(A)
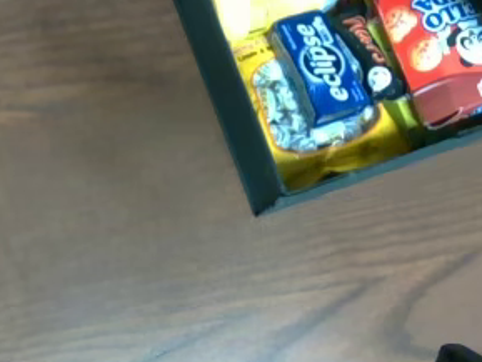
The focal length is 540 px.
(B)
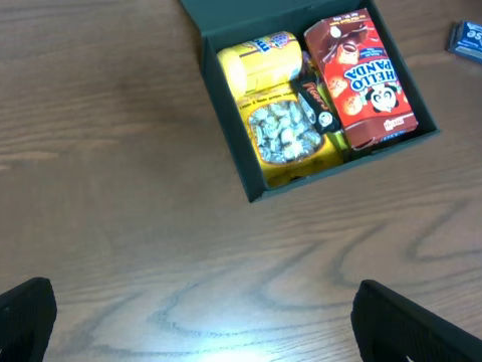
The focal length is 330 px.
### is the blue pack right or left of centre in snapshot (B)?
right

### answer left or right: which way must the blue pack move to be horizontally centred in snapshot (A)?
left

